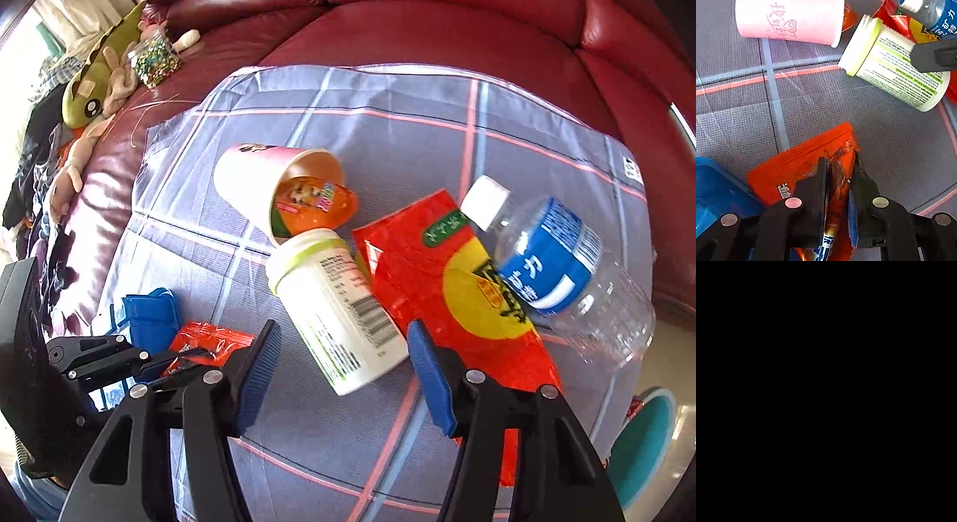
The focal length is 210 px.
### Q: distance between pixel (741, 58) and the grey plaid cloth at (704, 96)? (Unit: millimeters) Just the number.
47

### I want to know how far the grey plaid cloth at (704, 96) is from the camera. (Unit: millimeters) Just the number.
148

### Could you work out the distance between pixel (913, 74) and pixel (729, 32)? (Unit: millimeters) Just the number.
174

